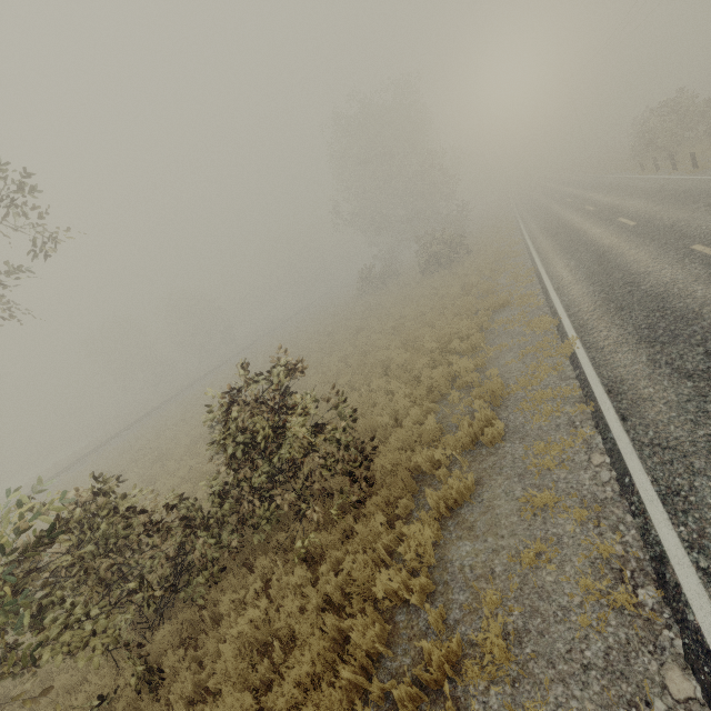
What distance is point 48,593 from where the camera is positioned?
223 inches

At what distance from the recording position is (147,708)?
5.62 meters

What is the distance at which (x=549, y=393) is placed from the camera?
7594 mm

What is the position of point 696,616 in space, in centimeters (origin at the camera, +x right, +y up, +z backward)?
(324, -248, -339)

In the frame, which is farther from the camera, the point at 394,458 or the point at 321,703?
the point at 394,458

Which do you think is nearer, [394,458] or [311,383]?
[394,458]

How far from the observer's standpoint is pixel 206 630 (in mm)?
6656

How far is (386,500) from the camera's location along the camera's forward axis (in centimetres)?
684

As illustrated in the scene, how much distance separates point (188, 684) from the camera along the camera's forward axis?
5.50 m

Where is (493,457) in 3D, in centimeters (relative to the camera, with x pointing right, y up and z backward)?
(267, -196, -687)

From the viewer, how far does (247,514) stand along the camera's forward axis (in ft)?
24.7

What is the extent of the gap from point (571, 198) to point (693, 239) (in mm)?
20956

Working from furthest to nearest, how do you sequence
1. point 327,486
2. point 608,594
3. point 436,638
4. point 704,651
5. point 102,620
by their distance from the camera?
point 327,486, point 102,620, point 436,638, point 608,594, point 704,651

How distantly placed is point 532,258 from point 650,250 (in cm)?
715

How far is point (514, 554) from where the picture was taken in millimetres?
4941

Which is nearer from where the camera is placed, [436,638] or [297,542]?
[436,638]

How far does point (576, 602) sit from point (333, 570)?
12.9 ft

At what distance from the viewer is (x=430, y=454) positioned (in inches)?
292

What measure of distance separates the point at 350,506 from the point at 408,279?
2646 cm

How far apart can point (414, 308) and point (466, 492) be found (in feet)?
55.3

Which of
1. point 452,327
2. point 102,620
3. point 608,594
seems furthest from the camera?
point 452,327
